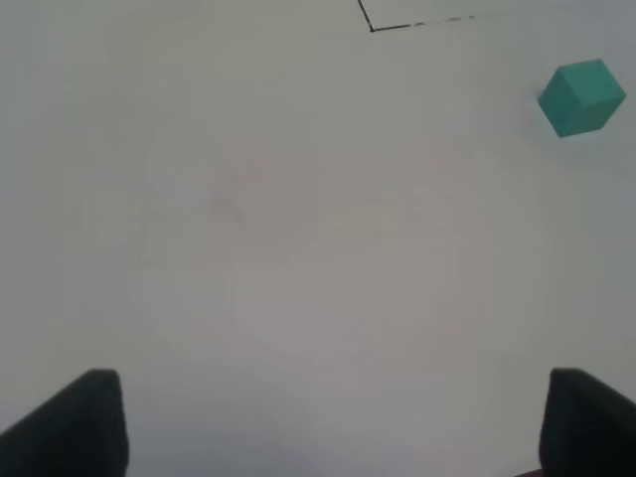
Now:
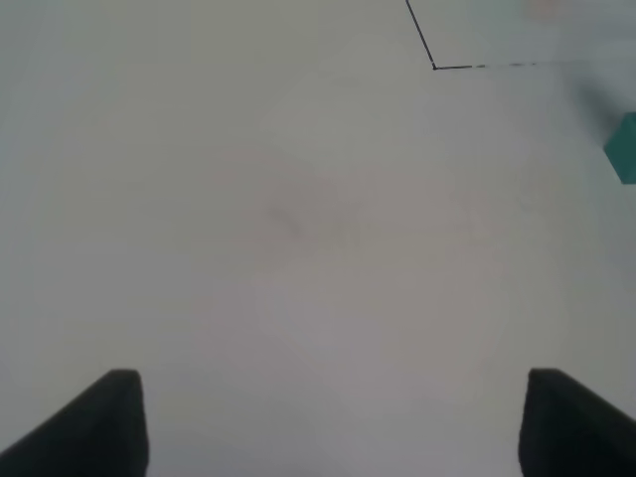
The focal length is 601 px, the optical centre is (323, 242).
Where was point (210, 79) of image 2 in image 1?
[135, 62]
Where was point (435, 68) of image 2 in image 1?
[372, 29]
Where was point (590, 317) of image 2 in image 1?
[533, 278]
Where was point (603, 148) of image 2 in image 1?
[538, 101]
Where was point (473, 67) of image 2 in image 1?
[410, 25]
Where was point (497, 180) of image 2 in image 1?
[438, 146]
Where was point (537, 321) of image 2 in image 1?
[483, 288]
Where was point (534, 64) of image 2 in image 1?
[468, 17]
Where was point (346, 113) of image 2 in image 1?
[282, 88]
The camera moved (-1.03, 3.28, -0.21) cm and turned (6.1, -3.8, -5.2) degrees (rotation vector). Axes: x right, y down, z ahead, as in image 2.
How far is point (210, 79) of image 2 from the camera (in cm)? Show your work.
In image 1: (135, 62)
Lens distortion: small
With the camera's turn undone = (135, 62) rotated by (-6.1, 3.8, 5.2) degrees = (196, 119)
Shift in y = 119 - 79 = 40 px
Pixels from centre = 119 - 242 = -123 px
Depth = (focal length · move down - pixels from centre · move ahead) / shift = (601 · 3.28 - (-123) · (-0.21)) / 40 = (1971.28 - 25.83) / 40 = 1945.45 / 40 = 48.6 cm
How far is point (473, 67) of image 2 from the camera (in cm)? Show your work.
In image 1: (410, 25)
Lens distortion: small
With the camera's turn undone = (410, 25) rotated by (-6.1, 3.8, 5.2) degrees = (464, 103)
Shift in y = 103 - 67 = 36 px
Pixels from centre = 103 - 242 = -139 px
Depth = (focal length · move down - pixels from centre · move ahead) / shift = (601 · 3.28 - (-139) · (-0.21)) / 36 = (1971.28 - 29.19) / 36 = 1942.09 / 36 = 53.9 cm
